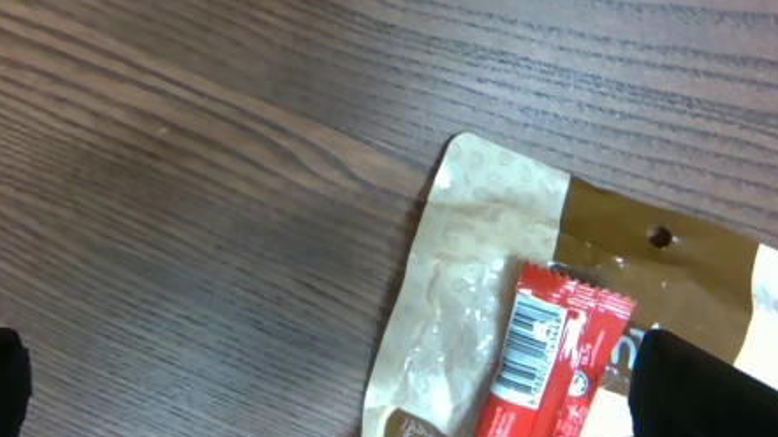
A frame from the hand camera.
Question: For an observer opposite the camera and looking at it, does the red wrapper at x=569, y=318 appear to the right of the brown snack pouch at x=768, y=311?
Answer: yes

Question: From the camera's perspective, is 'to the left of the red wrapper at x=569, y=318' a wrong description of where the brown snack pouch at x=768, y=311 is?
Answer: yes

